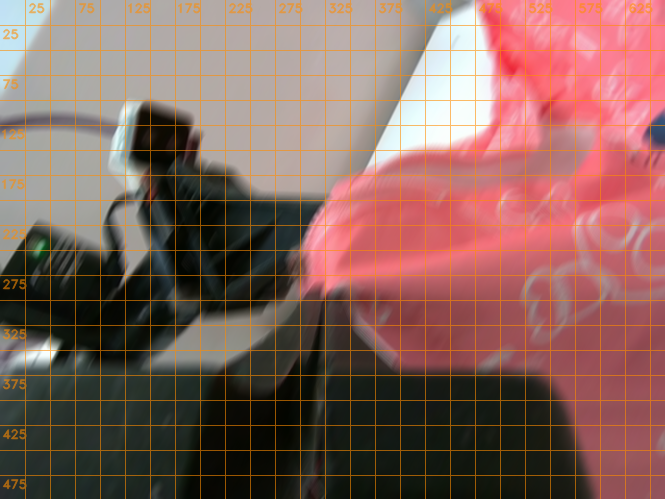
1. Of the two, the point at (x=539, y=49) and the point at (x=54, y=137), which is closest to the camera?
point at (x=539, y=49)
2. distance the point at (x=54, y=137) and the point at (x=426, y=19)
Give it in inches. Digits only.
29.3
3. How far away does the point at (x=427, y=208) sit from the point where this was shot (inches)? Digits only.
7.5
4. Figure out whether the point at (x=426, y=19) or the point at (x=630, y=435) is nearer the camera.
point at (x=630, y=435)
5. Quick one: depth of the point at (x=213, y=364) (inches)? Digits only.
30.6
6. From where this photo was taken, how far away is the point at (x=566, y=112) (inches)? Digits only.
16.3
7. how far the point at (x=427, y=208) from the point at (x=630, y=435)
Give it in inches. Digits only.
5.7
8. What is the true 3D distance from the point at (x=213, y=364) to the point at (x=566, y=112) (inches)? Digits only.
27.5
